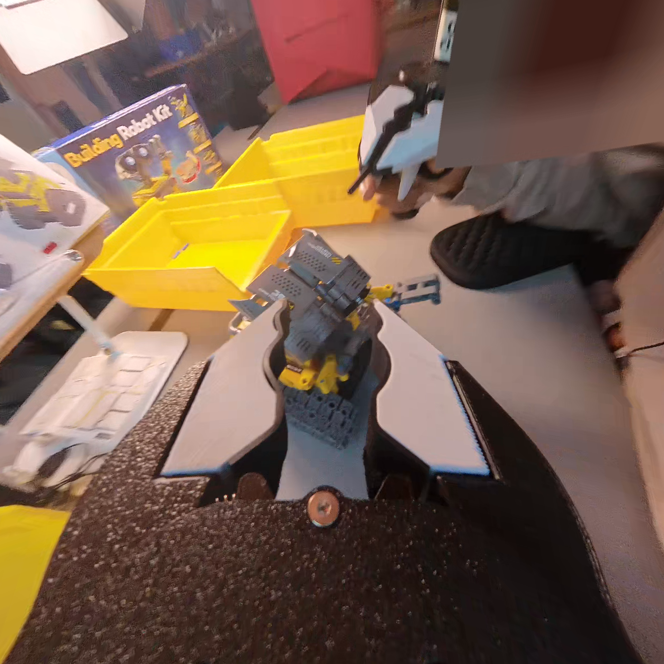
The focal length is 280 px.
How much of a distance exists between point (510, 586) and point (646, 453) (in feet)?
0.89

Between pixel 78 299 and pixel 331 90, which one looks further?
pixel 78 299

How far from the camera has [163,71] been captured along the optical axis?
1.746ft

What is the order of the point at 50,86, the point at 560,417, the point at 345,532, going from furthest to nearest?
the point at 50,86 > the point at 560,417 > the point at 345,532

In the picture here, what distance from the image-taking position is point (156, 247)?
554 millimetres

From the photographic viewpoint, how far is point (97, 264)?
46.3 cm

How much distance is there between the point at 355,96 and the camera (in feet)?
2.56

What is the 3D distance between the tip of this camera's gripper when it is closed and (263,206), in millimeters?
418

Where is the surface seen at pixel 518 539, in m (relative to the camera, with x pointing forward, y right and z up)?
(0.052, 0.035, -0.038)

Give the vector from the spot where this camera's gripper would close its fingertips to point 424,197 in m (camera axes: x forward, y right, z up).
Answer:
(0.121, 0.091, 0.117)

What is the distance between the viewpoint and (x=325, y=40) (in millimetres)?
744

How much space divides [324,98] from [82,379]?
3.136 ft

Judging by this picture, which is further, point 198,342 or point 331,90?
point 331,90

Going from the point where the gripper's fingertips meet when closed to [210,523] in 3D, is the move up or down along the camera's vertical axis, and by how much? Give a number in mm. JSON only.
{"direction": "down", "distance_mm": 49}

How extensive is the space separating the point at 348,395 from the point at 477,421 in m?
0.21

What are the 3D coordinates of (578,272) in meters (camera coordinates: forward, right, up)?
(0.335, 0.296, 0.071)

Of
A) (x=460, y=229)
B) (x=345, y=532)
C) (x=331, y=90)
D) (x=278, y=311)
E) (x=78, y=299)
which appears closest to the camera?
(x=345, y=532)

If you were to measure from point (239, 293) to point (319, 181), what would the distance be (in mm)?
224

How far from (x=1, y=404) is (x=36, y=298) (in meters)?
1.99

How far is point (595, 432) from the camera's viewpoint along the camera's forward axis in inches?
9.13

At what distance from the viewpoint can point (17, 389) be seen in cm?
159.3

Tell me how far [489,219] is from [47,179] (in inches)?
21.65

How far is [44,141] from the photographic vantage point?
45.8cm

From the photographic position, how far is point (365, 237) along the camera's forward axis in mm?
473

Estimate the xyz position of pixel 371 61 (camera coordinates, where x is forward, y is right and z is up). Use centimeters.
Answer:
(76.9, 10.9, 74.6)

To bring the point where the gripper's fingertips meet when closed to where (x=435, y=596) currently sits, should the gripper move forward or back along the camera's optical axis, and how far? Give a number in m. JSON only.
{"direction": "back", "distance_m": 0.111}

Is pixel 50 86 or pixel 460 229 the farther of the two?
pixel 50 86
